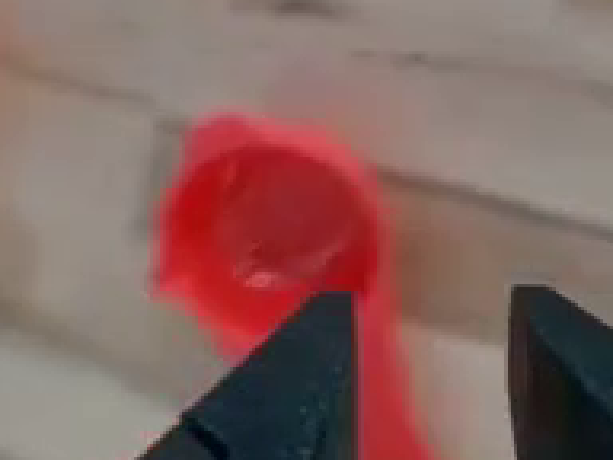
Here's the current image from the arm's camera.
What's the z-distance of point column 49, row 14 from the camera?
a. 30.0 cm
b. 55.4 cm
a.
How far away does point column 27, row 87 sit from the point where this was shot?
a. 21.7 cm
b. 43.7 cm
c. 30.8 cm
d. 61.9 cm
c.
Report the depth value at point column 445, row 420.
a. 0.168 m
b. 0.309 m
b.
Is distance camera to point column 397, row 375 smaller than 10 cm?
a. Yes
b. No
b.
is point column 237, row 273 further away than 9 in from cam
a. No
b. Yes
b.
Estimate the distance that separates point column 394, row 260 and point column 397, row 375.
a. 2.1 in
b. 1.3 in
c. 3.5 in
b.
